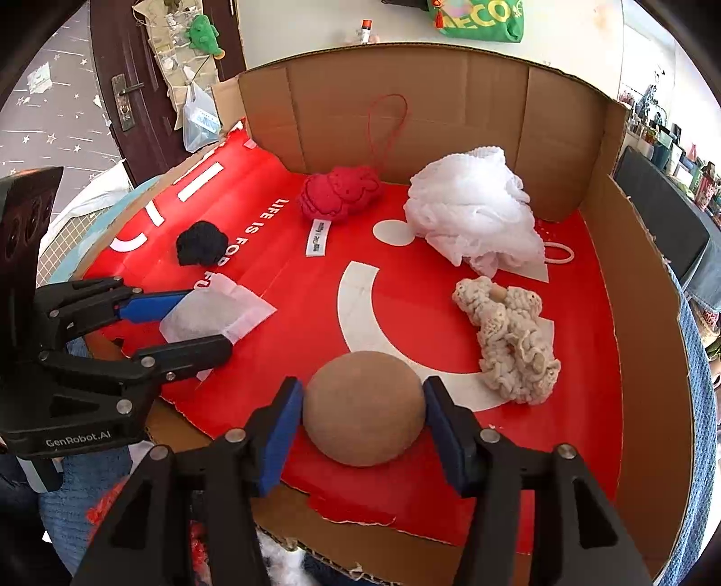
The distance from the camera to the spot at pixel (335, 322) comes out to 15 centimetres.
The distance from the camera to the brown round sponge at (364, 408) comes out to 11 centimetres.
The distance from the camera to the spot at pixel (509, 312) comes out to 12 centimetres.
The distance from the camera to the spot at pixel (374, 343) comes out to 14 centimetres.
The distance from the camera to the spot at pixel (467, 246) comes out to 14 centimetres.
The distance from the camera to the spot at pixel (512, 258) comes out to 14 centimetres.
